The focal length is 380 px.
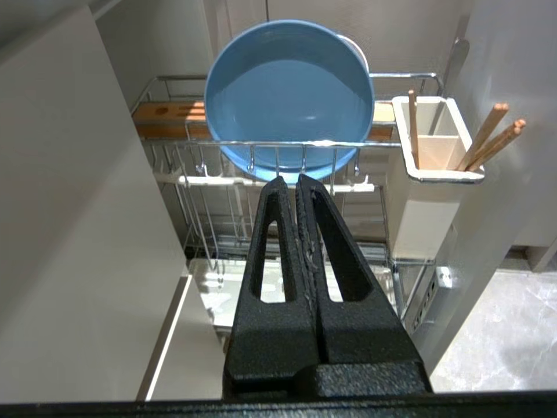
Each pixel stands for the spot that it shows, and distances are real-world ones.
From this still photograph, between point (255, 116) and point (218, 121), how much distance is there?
47 mm

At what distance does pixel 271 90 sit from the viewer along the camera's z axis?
470mm

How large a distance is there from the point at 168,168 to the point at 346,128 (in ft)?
0.811

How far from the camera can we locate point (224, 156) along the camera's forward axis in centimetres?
50.7

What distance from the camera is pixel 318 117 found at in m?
0.479

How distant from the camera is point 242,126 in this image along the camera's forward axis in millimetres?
488

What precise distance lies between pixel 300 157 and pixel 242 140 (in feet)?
0.251

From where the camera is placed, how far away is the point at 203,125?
20.14 inches

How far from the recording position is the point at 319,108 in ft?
1.558

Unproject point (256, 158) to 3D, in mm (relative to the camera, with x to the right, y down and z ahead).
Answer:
(-30, -65, 488)

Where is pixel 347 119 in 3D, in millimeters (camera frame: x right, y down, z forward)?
(84, -110, 469)

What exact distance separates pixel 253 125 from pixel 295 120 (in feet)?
0.175

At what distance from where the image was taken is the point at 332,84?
0.456m

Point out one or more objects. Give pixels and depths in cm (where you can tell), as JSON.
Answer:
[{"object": "plate", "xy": [289, 92], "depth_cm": 47.1}, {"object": "chopsticks", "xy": [492, 145]}, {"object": "chrome rail", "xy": [162, 78]}, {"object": "slim silver spoon handle", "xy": [455, 56]}, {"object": "white caddy", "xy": [434, 144]}]

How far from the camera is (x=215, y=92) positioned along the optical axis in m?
0.459
